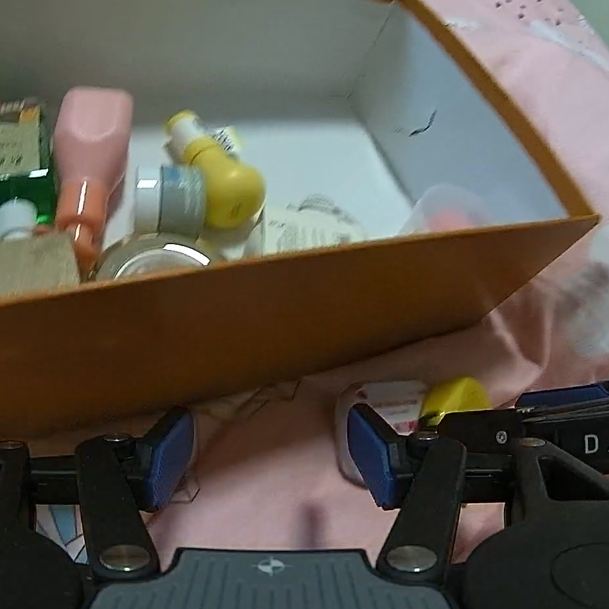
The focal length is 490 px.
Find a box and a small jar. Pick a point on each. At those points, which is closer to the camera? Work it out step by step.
Box: pixel (349, 92), depth ≈ 37.0 cm
Small jar: pixel (168, 195), depth ≈ 22.7 cm
Compare the depths: 22.7 < 37.0
Closer: small jar
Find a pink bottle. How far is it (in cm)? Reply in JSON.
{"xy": [91, 134], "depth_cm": 22.9}
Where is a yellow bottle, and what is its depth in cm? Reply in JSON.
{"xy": [233, 183], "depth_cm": 24.9}
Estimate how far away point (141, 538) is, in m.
0.07
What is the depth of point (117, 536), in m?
0.07
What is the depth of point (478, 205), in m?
0.28
